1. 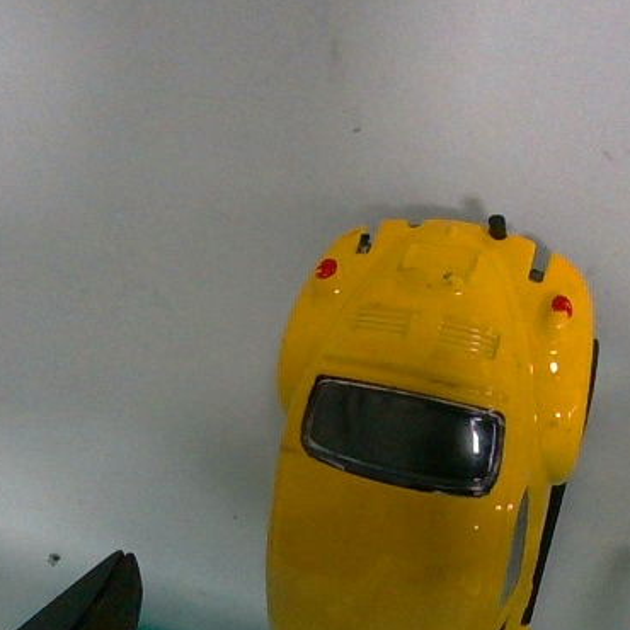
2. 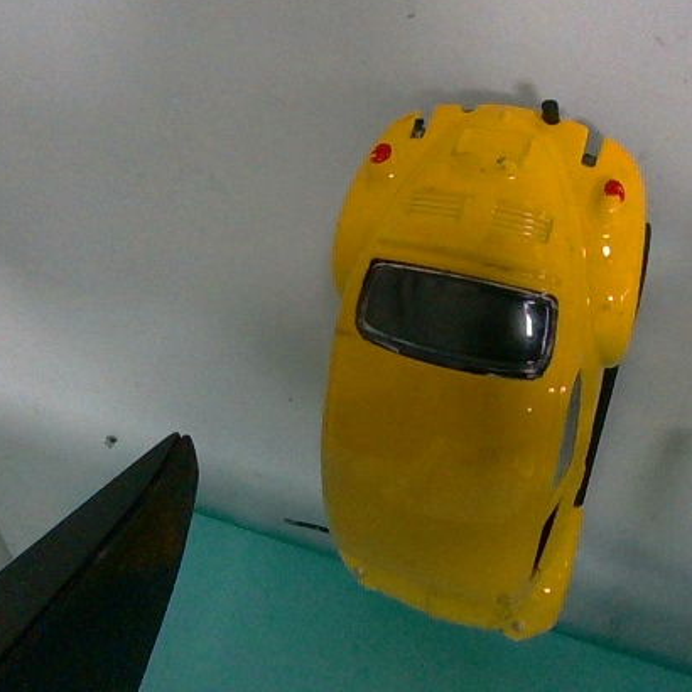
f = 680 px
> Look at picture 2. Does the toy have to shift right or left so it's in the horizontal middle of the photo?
left
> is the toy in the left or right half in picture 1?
right
